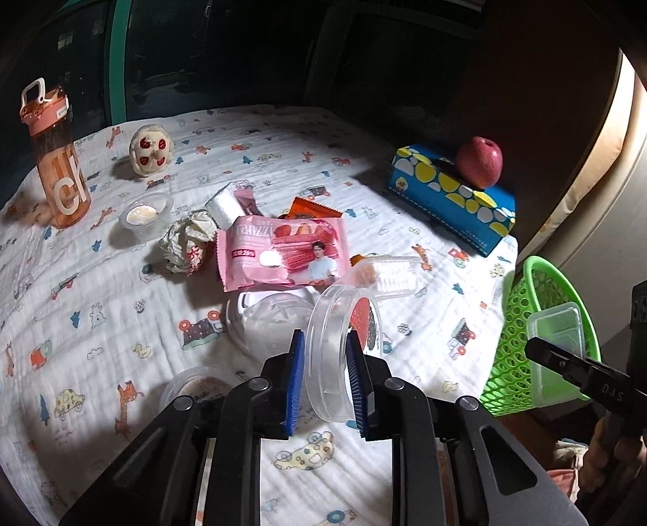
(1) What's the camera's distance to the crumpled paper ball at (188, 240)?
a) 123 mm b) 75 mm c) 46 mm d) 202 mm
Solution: d
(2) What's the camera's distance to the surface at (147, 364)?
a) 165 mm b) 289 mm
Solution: a
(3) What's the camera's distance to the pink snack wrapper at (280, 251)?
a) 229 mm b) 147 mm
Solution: a
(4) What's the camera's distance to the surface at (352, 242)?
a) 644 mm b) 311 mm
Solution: b
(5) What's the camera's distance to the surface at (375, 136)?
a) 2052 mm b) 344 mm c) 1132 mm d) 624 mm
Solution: d
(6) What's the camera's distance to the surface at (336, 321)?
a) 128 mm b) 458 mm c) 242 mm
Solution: a
